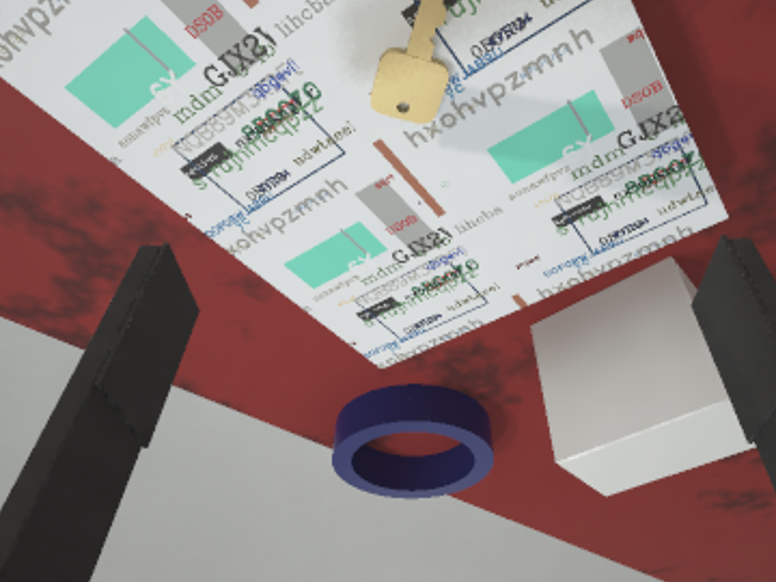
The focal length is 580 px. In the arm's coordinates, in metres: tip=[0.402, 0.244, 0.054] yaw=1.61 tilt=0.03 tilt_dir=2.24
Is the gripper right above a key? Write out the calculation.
Key: pixel (414, 70)
Where the gripper would land: (434, 92)
Error right in the image ≈ -0.006 m
Error up in the image ≈ 0.008 m
Image right, in the arm's axes = (cos(yaw), sin(yaw)) = (cos(1.61), sin(1.61)) = (-0.039, 0.999)
Image up, in the arm's axes = (-sin(yaw), cos(yaw)) = (-0.999, -0.039)
Move = error right × image right + error up × image up = -0.006 × (-0.039, 0.999) + 0.008 × (-0.999, -0.039) = (-0.008, -0.006) m
Target = tip + move = (0.402, 0.244) + (-0.008, -0.006) = (0.394, 0.238) m
Distance to move = √((-0.008)² + (-0.006)²) = 0.010 m
Lined up (within 0.02 m)? 0.010 < 0.02, so yes
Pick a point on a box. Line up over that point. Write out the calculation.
Box: pixel (634, 384)
Where the gripper would land: (434, 92)
Error right in the image ≈ 0.082 m
Error up in the image ≈ -0.128 m
Image right, in the arm's axes = (cos(yaw), sin(yaw)) = (cos(1.61), sin(1.61)) = (-0.039, 0.999)
Image up, in the arm's axes = (-sin(yaw), cos(yaw)) = (-0.999, -0.039)
Move = error right × image right + error up × image up = 0.082 × (-0.039, 0.999) + (-0.128) × (-0.999, -0.039) = (0.125, 0.087) m
Target = tip + move = (0.402, 0.244) + (0.125, 0.087) = (0.527, 0.331) m
Distance to move = √(0.125² + 0.087²) = 0.152 m
Lined up to begin with (within 0.02 m)? 0.152 ≥ 0.02, so no
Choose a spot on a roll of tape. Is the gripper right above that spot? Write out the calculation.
Roll of tape: pixel (412, 414)
Where the gripper would land: (434, 92)
Error right in the image ≈ -0.017 m
Error up in the image ≈ -0.206 m
Image right, in the arm's axes = (cos(yaw), sin(yaw)) = (cos(1.61), sin(1.61)) = (-0.039, 0.999)
Image up, in the arm's axes = (-sin(yaw), cos(yaw)) = (-0.999, -0.039)
Move = error right × image right + error up × image up = -0.017 × (-0.039, 0.999) + (-0.206) × (-0.999, -0.039) = (0.206, -0.009) m
Target = tip + move = (0.402, 0.244) + (0.206, -0.009) = (0.608, 0.235) m
Distance to move = √(0.206² + (-0.009)²) = 0.206 m
Lined up (within 0.02 m)? 0.206 ≥ 0.02, so no
